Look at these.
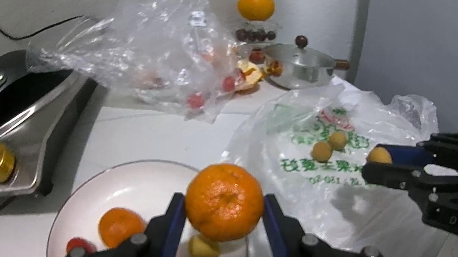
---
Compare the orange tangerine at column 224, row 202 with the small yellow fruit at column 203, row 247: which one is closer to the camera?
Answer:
orange tangerine
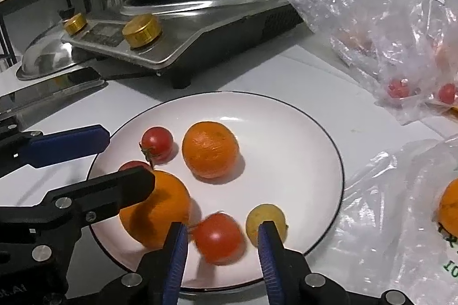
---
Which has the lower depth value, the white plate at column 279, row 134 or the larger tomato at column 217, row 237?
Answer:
larger tomato
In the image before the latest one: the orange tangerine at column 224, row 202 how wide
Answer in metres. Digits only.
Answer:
0.042
